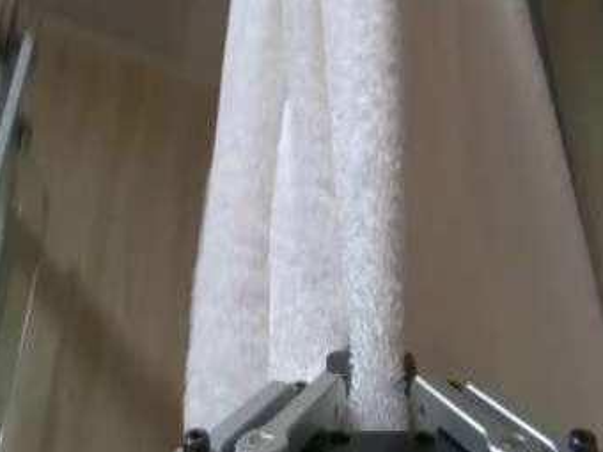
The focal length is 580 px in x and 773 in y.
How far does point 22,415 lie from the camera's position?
0.903 metres

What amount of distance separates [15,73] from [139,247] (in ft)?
1.463

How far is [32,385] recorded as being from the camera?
92.1 centimetres

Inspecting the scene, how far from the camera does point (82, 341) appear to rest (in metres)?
0.968

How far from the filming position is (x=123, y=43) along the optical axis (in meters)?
1.164

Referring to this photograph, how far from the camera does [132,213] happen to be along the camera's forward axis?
106.6 cm

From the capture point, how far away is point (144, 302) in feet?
3.361

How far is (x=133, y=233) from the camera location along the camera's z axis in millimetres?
1056

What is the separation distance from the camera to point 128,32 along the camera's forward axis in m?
1.149

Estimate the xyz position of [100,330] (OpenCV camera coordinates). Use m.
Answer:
(-0.329, 0.127, 0.983)

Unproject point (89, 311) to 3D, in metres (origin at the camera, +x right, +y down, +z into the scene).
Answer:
(-0.348, 0.103, 0.987)

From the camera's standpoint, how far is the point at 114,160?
3.568 feet

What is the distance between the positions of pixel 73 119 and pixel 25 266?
23.1cm

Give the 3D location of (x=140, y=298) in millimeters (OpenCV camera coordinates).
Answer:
(-275, 92, 1023)
